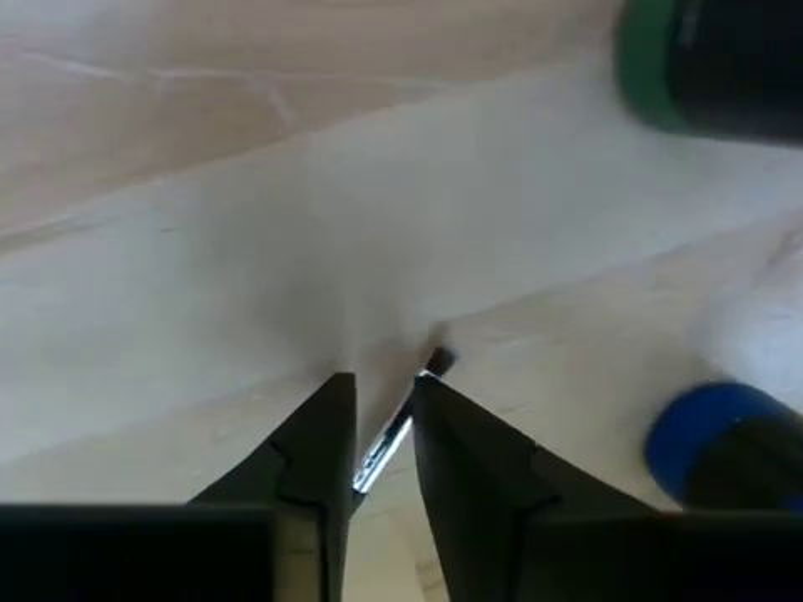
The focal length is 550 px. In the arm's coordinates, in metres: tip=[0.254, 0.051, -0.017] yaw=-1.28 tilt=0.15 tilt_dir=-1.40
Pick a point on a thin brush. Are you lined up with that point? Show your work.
Thin brush: at (383, 450)
Where the gripper would land: (385, 390)
Offset right in the image ≈ 0.000 m
Offset up in the image ≈ -0.016 m
Image right, in the arm's axes = (cos(yaw), sin(yaw)) = (cos(-1.28), sin(-1.28)) = (0.287, -0.958)
Image up, in the arm's axes = (-sin(yaw), cos(yaw)) = (0.958, 0.287)
Move = offset right × image right + offset up × image up = 0.000 × (0.287, -0.958) + (-0.016) × (0.958, 0.287) = (-0.015, -0.005) m
New position = tip + move = (0.254, 0.051) + (-0.015, -0.005) = (0.239, 0.046) m
Distance to move = √((-0.015)² + (-0.005)²) = 0.016 m
Lined up (within 0.02 m)? 0.016 < 0.02, so yes
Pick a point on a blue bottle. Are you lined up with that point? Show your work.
Blue bottle: at (736, 450)
Where the gripper would land: (385, 390)
Offset right in the image ≈ 0.074 m
Offset up in the image ≈ -0.014 m
Image right, in the arm's axes = (cos(yaw), sin(yaw)) = (cos(-1.28), sin(-1.28)) = (0.287, -0.958)
Image up, in the arm's axes = (-sin(yaw), cos(yaw)) = (0.958, 0.287)
Move = offset right × image right + offset up × image up = 0.074 × (0.287, -0.958) + (-0.014) × (0.958, 0.287) = (0.008, -0.075) m
New position = tip + move = (0.254, 0.051) + (0.008, -0.075) = (0.262, -0.024) m
Distance to move = √(0.008² + (-0.075)²) = 0.075 m
Lined up (within 0.02 m)? 0.075 ≥ 0.02, so no
